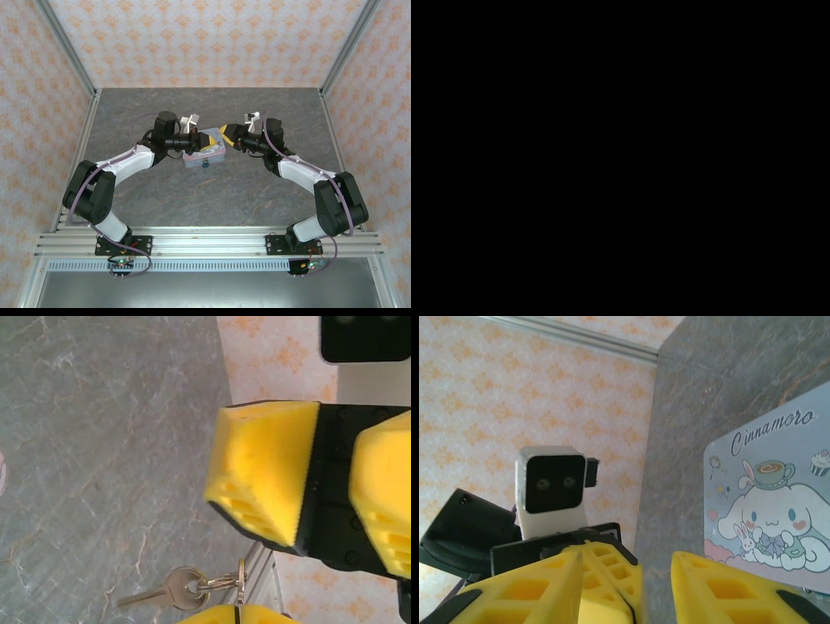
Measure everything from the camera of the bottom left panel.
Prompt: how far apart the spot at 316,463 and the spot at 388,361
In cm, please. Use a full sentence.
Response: Measured in 3D, the distance from the spot at 316,463 to the spot at 388,361 is 5 centimeters.

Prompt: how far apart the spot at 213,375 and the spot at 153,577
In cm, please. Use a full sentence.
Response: Measured in 3D, the distance from the spot at 213,375 to the spot at 153,577 is 32 centimeters.

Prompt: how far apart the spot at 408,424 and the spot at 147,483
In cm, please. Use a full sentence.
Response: Measured in 3D, the distance from the spot at 408,424 to the spot at 147,483 is 32 centimeters.

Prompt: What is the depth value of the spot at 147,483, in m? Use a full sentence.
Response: The distance between the lens and the spot at 147,483 is 0.40 meters.

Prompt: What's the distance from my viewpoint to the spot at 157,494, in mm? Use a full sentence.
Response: The spot at 157,494 is at a depth of 413 millimeters.

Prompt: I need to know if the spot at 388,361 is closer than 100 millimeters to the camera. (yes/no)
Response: no

